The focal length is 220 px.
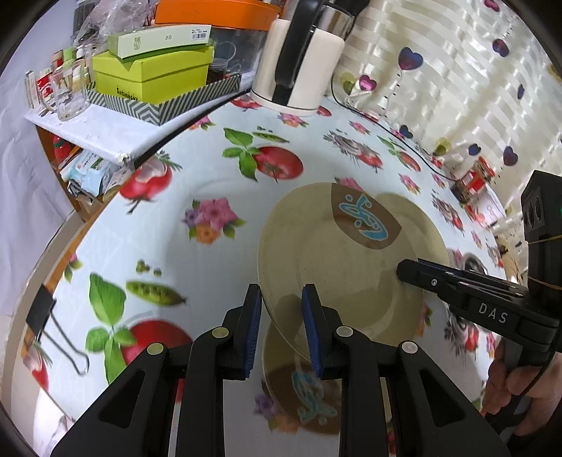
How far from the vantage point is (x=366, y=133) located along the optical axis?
41.3cm

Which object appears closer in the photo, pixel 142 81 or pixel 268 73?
pixel 142 81

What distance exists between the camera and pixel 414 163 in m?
0.419

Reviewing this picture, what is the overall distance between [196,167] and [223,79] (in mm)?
227

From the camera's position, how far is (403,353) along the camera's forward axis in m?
0.060

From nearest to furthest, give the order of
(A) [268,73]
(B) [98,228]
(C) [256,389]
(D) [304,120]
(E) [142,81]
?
(C) [256,389] < (B) [98,228] < (E) [142,81] < (A) [268,73] < (D) [304,120]

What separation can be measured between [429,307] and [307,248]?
0.192 m

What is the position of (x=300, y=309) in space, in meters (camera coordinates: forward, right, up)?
(0.122, 0.012, -0.043)

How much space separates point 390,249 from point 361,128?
1.217 feet

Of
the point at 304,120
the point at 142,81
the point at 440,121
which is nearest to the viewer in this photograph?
the point at 142,81

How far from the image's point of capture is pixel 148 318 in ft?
0.445

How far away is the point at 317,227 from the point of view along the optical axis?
160 mm

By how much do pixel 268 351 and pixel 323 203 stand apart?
0.121 meters

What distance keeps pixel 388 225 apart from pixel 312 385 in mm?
151

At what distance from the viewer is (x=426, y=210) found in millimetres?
314

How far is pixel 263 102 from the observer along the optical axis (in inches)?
13.47

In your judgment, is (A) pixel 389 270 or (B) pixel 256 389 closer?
(B) pixel 256 389

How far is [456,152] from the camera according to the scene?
426 millimetres

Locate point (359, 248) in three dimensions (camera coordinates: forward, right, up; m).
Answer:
(0.167, 0.065, -0.010)

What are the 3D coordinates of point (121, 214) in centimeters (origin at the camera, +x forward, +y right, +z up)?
(17.0, -15.5, 2.1)

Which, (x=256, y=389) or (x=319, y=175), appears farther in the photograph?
(x=319, y=175)

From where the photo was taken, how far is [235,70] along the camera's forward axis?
1.353 feet

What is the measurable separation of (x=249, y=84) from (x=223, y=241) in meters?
0.430
